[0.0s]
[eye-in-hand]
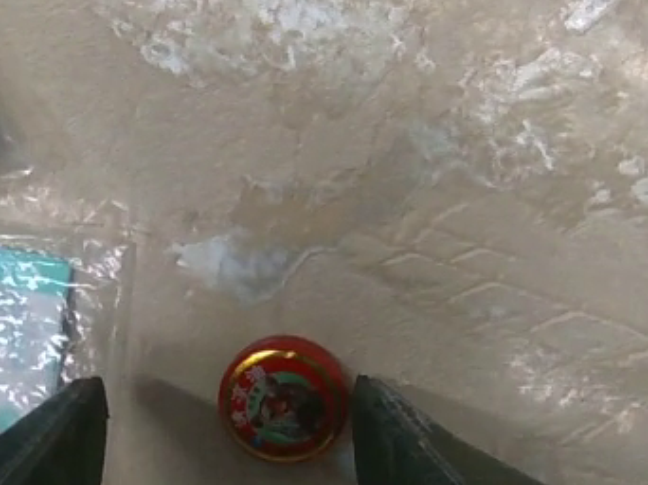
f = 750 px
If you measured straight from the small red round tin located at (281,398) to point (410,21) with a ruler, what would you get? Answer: 75 mm
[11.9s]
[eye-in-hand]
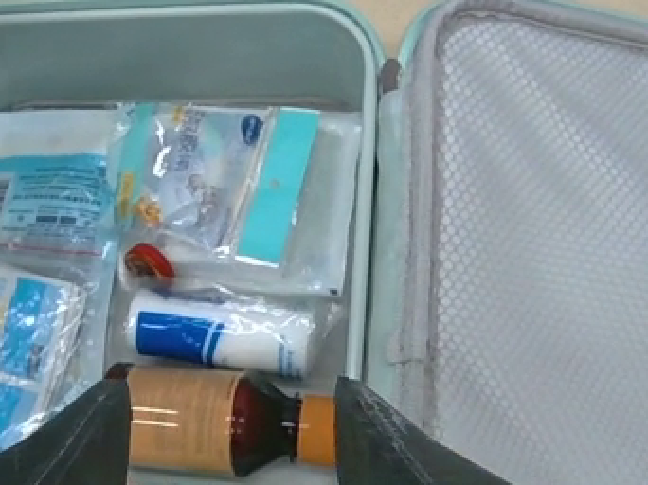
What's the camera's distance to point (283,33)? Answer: 328 mm
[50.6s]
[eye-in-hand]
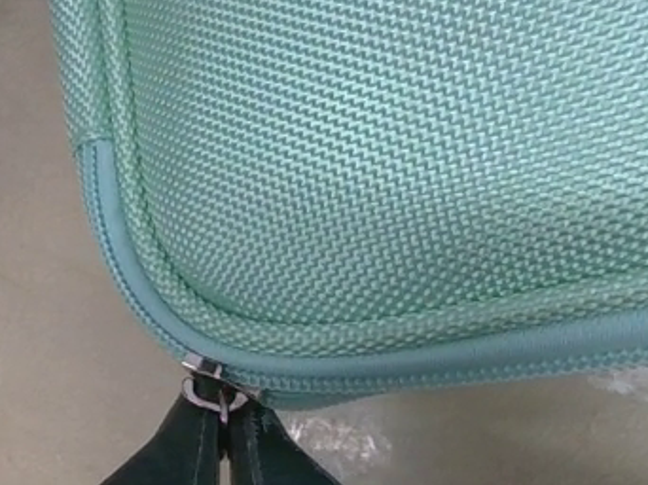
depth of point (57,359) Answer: 232 mm
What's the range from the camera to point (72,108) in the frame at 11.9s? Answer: 392 mm
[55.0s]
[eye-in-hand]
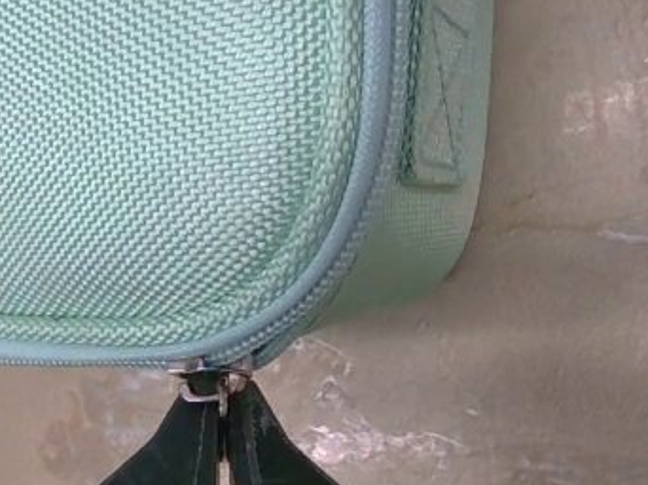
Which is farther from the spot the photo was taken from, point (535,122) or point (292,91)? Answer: Point (535,122)
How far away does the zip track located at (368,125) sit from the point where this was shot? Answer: 111 mm
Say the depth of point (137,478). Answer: 88 mm
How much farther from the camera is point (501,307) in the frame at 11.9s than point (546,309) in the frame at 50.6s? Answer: 155 mm
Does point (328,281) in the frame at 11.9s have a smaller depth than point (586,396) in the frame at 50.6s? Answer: No
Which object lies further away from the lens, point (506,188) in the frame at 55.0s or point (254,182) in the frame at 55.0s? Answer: Point (506,188) in the frame at 55.0s
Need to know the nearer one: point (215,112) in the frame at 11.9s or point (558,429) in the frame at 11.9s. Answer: Point (558,429) in the frame at 11.9s
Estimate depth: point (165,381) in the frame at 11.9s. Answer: 298 mm
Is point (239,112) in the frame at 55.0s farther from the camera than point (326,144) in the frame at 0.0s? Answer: No
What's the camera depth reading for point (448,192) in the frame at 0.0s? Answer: 145 mm
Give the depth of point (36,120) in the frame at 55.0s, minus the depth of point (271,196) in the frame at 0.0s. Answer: -24 mm
